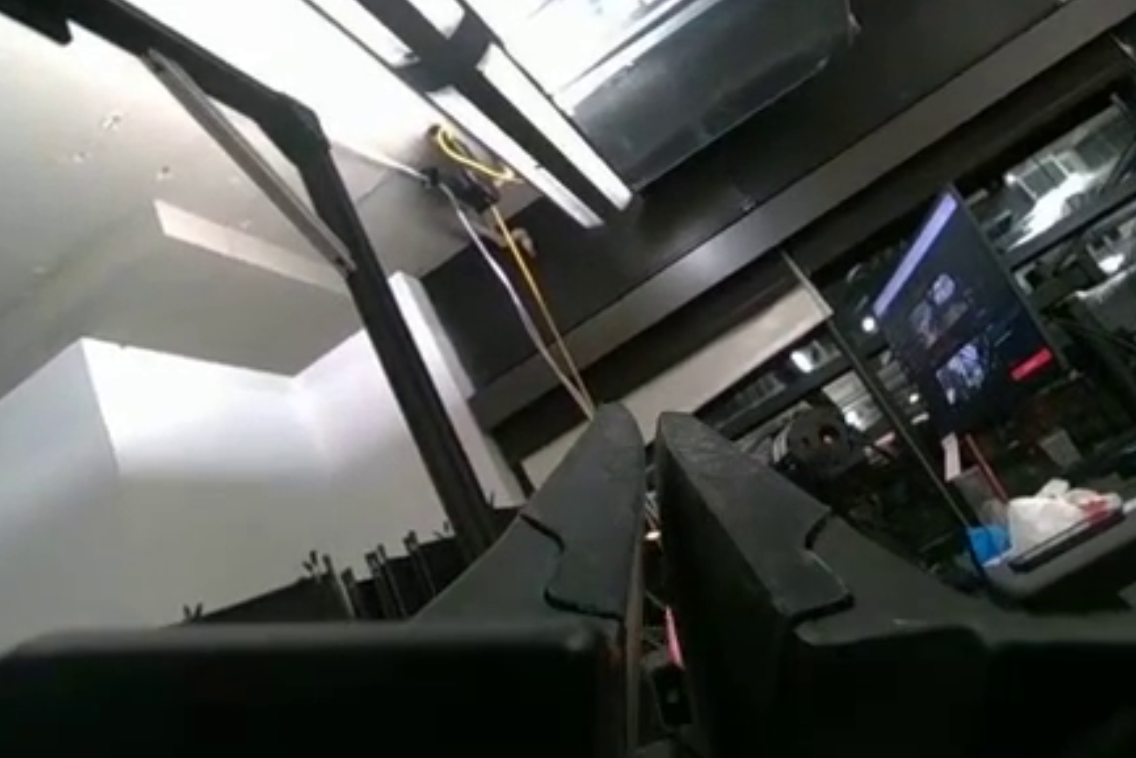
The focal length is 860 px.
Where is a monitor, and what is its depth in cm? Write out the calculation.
Position in the image: (961, 329)
Edge pixels: (909, 249), (1009, 409)
Size in the image = √((1009 - 909)² + (409 - 249)²) = 189 px
True size ≈ 31.6 cm
Depth = focal length × true size / size in the image = 860 × 31.6 / 189 = 143.8 cm
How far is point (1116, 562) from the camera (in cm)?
104.9
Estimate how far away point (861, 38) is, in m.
3.537
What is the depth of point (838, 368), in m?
3.588
